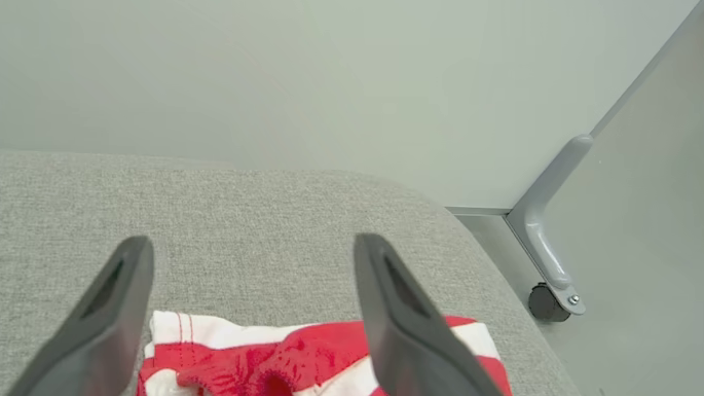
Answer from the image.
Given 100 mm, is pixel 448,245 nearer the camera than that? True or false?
False.

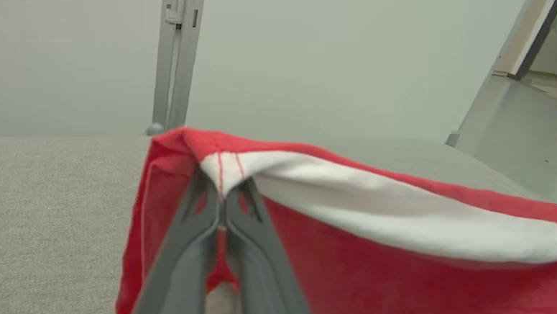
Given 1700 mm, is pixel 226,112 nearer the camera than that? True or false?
True.

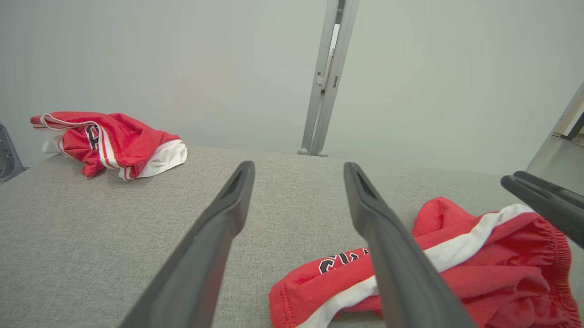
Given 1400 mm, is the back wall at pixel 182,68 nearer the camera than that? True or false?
True.

